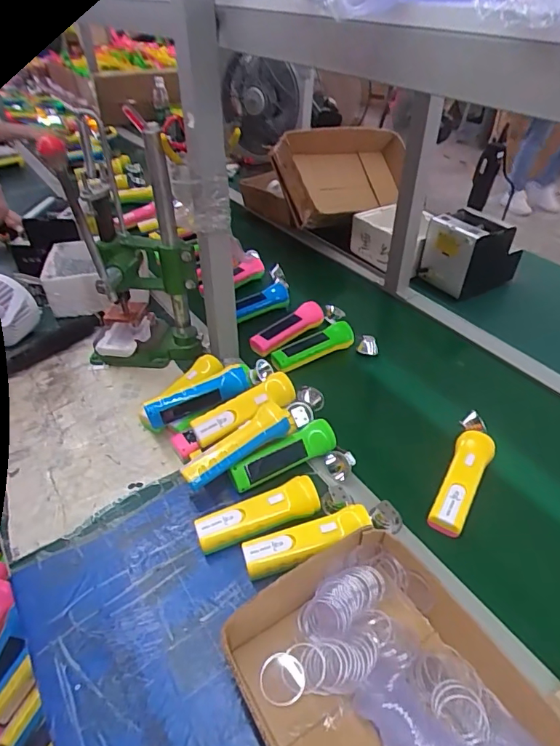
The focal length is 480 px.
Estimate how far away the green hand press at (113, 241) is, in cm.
80.6
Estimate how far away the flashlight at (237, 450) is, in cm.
66.4
